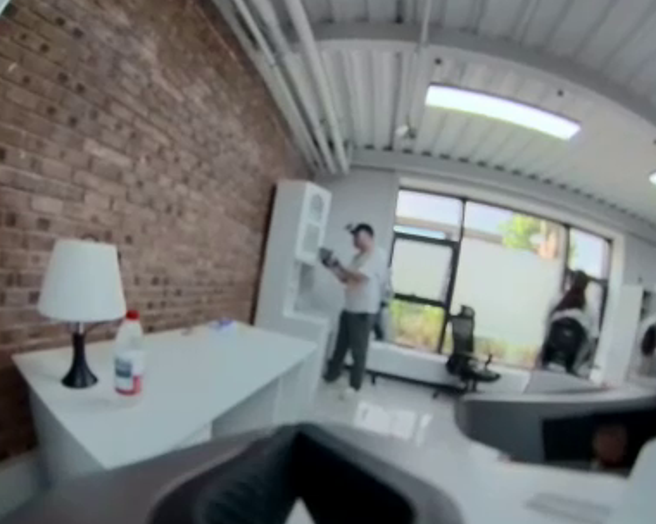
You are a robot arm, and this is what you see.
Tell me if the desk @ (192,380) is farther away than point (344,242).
No.
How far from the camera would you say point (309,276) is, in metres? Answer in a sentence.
Seen from the camera, point (309,276) lies at a depth of 3.020 metres.
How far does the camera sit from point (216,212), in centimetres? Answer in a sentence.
Point (216,212) lies at roughly 146.2 centimetres from the camera.
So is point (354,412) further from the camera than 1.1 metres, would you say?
Yes.
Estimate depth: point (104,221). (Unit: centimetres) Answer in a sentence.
The camera sees point (104,221) at a depth of 74.7 centimetres.
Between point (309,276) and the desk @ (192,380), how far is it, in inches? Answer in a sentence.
The desk @ (192,380) and point (309,276) are 94.1 inches apart.
